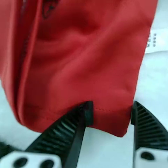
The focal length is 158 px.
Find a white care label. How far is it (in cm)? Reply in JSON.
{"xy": [157, 41], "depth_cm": 10.4}
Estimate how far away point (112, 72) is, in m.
0.112
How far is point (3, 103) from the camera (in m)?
0.130
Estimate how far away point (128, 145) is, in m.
0.135
